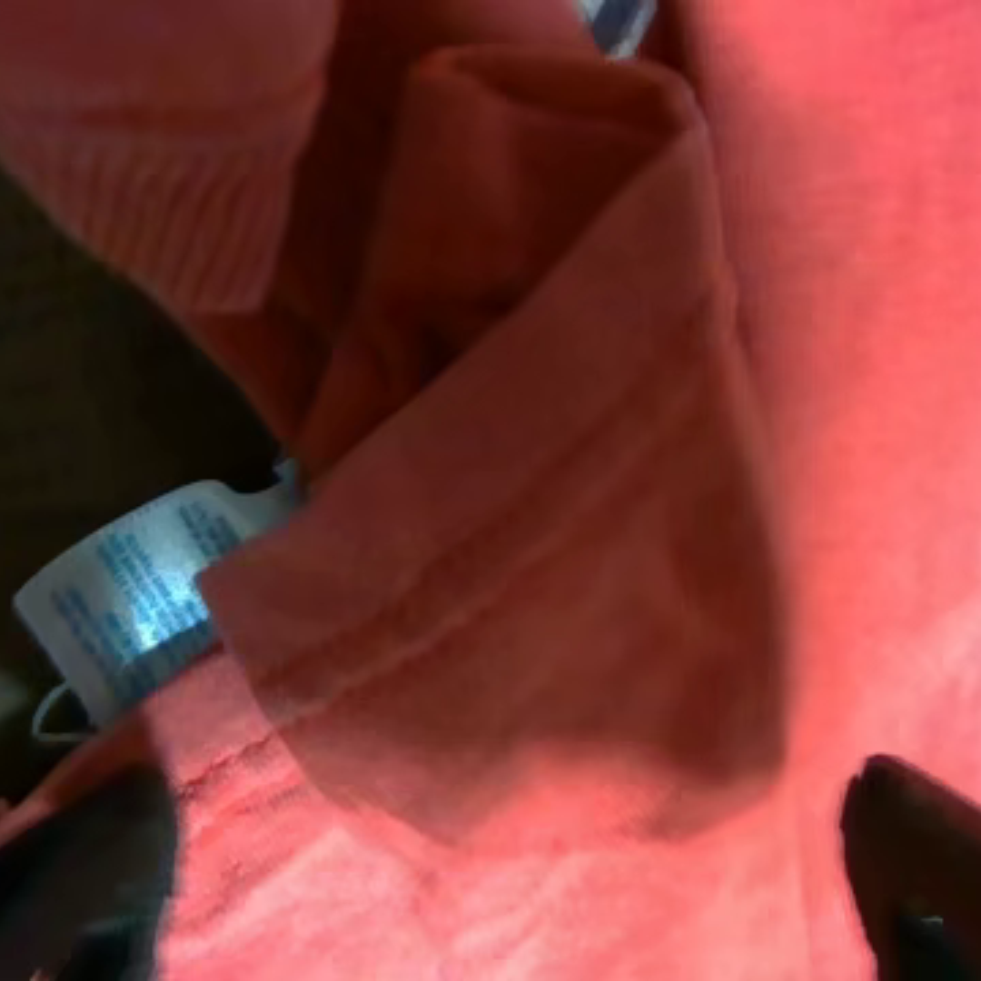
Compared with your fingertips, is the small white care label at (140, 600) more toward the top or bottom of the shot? Top.
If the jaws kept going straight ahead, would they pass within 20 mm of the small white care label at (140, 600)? Nope.
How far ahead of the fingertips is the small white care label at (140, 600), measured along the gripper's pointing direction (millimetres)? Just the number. 8
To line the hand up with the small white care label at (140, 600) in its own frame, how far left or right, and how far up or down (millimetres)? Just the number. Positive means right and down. [-39, -21]
